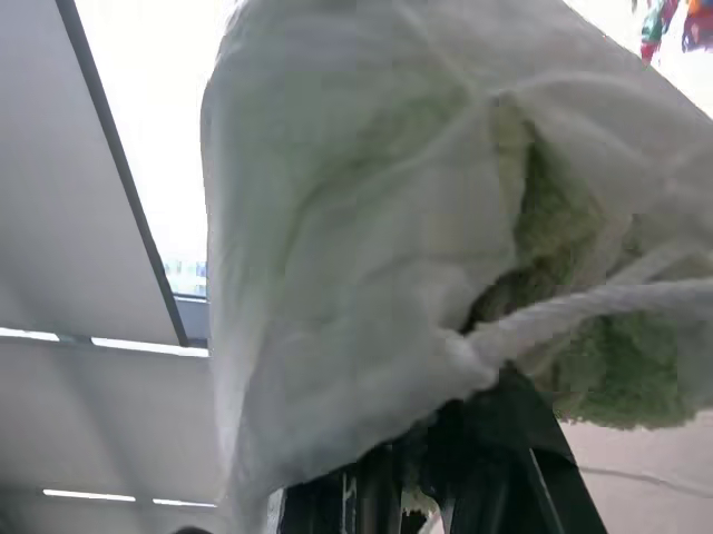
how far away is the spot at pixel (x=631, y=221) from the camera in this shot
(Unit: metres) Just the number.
0.075
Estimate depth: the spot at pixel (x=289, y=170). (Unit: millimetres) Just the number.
82
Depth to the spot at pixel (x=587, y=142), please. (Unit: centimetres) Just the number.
7.6
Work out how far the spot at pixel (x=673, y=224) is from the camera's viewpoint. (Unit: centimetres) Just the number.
7.4
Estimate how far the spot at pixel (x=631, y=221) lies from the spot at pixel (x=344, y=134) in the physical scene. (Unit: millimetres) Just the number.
53
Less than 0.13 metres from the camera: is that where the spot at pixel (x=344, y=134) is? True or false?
True.
